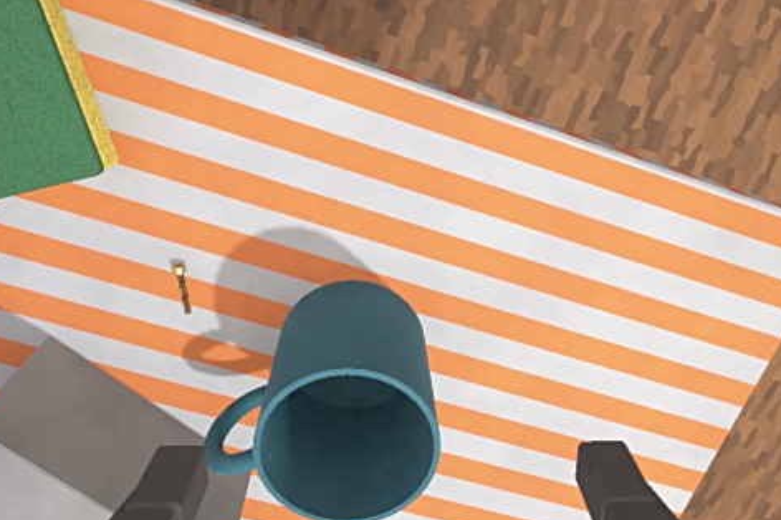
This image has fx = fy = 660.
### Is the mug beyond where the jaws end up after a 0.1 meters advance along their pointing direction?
Yes.

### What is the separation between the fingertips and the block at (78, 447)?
Roughly 0.278 meters.

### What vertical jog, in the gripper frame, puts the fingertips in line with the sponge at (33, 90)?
Up 0.039 meters.

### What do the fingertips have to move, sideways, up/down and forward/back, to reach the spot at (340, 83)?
Left 0.026 meters, up 0.039 meters, forward 0.245 meters.

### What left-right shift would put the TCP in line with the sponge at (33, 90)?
Left 0.164 meters.

